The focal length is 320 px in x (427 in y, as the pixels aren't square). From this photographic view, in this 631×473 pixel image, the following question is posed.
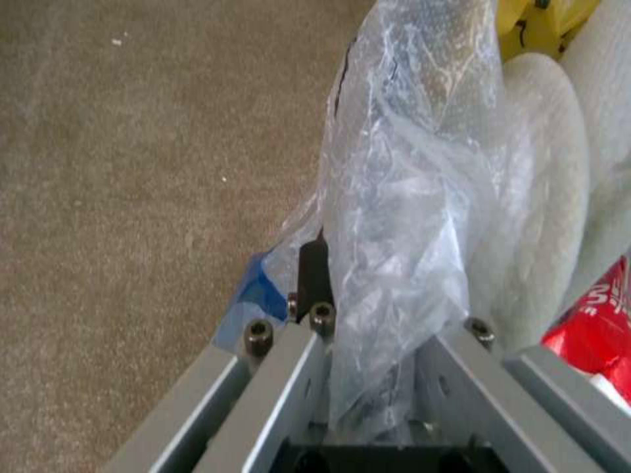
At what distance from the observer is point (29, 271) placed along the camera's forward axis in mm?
309

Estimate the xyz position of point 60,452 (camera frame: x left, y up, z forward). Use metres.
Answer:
(0.207, -0.132, 0.259)

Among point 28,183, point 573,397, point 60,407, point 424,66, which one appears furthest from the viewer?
point 28,183

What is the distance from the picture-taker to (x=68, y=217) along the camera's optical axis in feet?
1.117

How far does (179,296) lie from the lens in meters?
0.337

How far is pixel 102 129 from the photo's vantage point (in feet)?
1.305

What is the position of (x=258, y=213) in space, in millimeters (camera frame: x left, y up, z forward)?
(70, 24, 404)

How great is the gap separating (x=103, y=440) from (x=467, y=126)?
12.70 inches

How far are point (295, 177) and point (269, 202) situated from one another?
5.0 cm

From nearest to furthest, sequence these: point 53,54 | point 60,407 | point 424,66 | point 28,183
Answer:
point 424,66
point 60,407
point 28,183
point 53,54

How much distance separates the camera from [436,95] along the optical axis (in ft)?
0.385

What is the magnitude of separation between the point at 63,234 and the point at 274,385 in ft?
1.192

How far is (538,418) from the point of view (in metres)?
0.066

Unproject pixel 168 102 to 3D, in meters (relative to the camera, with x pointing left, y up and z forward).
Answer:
(0.202, 0.141, 0.442)

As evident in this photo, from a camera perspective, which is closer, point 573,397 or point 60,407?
point 573,397

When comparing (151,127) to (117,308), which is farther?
(151,127)

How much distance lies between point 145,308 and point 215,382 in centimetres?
28.7

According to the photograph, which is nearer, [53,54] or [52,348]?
[52,348]

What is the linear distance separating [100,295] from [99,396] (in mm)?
75

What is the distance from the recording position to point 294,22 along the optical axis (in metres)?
0.600

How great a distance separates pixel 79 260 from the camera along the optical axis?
0.326 m

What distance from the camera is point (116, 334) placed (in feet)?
1.004
